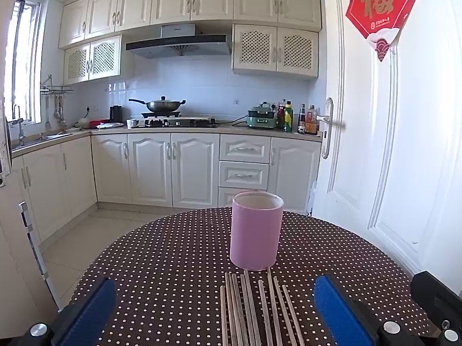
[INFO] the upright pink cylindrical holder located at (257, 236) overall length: 0.131 m
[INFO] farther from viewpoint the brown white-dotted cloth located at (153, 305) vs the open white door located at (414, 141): the open white door
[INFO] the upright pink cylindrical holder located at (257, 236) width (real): 0.074 m
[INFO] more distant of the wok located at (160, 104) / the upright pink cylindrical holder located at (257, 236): the wok
